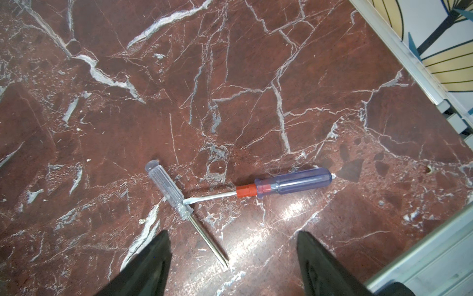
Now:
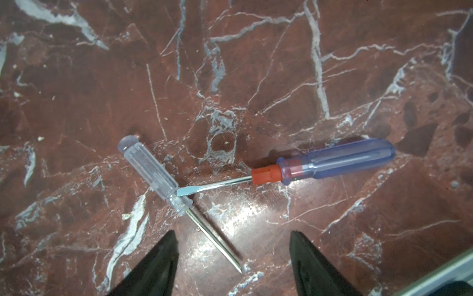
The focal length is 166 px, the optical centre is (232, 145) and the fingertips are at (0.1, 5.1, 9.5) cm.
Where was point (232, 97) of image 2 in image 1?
[225, 137]
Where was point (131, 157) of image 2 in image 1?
[153, 174]
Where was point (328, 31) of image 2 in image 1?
[287, 98]
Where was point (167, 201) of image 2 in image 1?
[175, 209]
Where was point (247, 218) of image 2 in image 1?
[234, 225]
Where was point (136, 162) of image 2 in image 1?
[156, 178]
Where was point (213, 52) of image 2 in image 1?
[213, 108]
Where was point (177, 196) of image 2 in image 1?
[183, 204]
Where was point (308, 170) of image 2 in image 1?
[275, 188]
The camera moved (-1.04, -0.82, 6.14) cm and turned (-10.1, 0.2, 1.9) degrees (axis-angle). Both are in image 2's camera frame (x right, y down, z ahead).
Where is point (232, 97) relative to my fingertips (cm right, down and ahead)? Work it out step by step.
Match in image 1: (225, 137)
Lens distortion: small, but non-square pixels can throw off triangulation
Depth ~ 13.6 cm
Right of the camera ~ 0.0 cm
Down from the camera ~ -3.7 cm
Offset = (right, down, depth) - fingertips = (0.0, -3.7, 13.6) - (0.1, 5.1, 9.5) = (-0.1, -8.8, 4.1) cm
Between the fingers? no
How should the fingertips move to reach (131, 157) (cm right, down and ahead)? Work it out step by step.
Match in image 1: (153, 174)
Lens distortion: small
With the camera's turn undone = (153, 174) rotated by (10.1, -0.2, -1.9) degrees = (154, 147)
Parallax in x = 154 - 131 = 23 px
Pixels from centre = 154 - 232 = -78 px
Depth = (focal length * move right - pixels from centre * move ahead) / parallax = (166 * (-1.04) - (-78) * 6.14) / 23 = (-172.64 - (-478.92)) / 23 = 306.28 / 23 = 13.3 cm
Right of the camera ~ -8.1 cm
Down from the camera ~ 0.8 cm
Offset = (right, down, depth) - fingertips = (-8.1, 0.8, 13.3) - (0.1, 5.1, 9.5) = (-8.2, -4.3, 3.8) cm
Between the fingers? no
